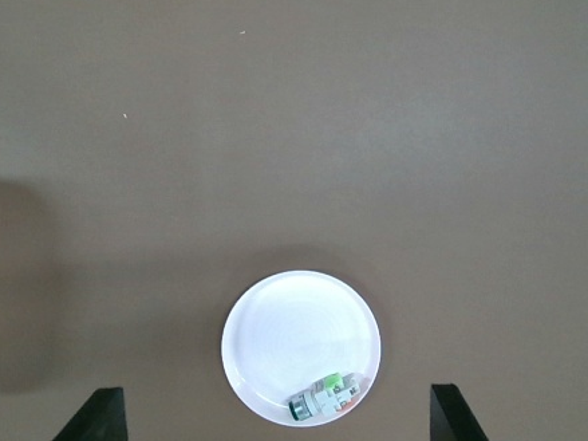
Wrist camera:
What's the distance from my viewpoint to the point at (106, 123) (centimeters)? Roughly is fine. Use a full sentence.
In camera coordinates, the point at (106, 123) has a depth of 61 cm.
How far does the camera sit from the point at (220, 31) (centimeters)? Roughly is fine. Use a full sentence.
The estimated depth of the point at (220, 31) from the camera is 60 cm.
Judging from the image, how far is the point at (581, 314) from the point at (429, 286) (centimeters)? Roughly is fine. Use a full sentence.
A string stretched from the point at (581, 314) to the point at (429, 286) would measure 19 cm.
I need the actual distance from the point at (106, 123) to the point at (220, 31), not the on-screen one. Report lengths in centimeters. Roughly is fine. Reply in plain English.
Straight-line distance, the point at (106, 123) to the point at (220, 31): 17 cm.
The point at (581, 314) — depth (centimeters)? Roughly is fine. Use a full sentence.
By my estimate, the point at (581, 314) is 60 cm from the camera.
